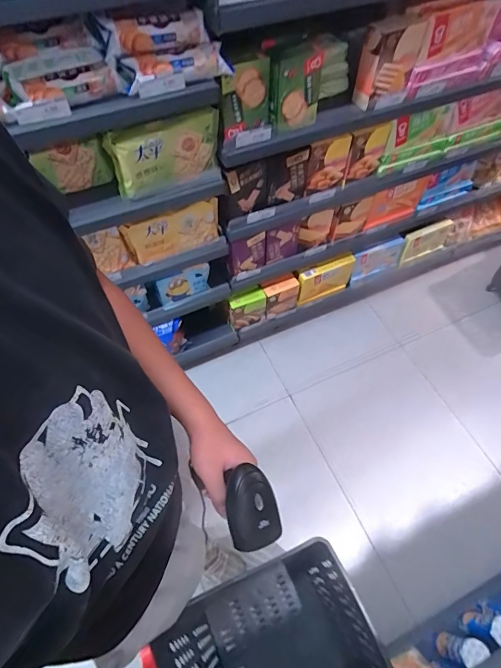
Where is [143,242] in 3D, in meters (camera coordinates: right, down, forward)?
(-0.309, -0.263, 1.110)

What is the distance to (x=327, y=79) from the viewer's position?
108.0 centimetres

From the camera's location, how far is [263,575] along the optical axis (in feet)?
4.182

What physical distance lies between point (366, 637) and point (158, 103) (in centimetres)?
129.6

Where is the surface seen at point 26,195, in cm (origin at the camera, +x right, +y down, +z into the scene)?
(-16.3, -10.1, 27.8)

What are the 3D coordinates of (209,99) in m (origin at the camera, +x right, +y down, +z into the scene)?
(-0.091, -0.527, 0.863)

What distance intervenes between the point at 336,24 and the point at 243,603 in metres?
1.685

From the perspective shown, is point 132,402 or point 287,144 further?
point 287,144

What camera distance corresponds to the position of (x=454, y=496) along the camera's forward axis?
1470 mm

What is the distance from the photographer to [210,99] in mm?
863

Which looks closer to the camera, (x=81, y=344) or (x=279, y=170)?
(x=81, y=344)

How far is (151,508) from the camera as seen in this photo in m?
0.417

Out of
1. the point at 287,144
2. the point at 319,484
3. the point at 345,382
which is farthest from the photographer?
the point at 345,382

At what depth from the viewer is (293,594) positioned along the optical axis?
122.7 cm

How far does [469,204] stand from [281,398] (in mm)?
1179

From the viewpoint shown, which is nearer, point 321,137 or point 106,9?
point 106,9

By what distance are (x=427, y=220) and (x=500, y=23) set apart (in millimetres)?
695

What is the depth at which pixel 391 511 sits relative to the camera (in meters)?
1.474

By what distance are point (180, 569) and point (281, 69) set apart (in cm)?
102.0

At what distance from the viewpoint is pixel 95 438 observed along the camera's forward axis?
0.308 m

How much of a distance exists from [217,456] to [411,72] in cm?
109.1

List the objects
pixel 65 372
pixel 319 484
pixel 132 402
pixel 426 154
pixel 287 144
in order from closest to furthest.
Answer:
pixel 65 372
pixel 132 402
pixel 287 144
pixel 426 154
pixel 319 484

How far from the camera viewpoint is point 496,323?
1826mm
